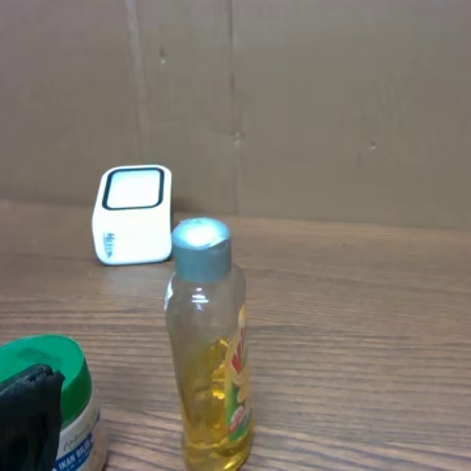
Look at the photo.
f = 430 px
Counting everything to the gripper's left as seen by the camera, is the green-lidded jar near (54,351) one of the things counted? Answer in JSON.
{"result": "yes"}

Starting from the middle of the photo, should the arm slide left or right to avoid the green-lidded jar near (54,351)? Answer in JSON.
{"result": "right"}

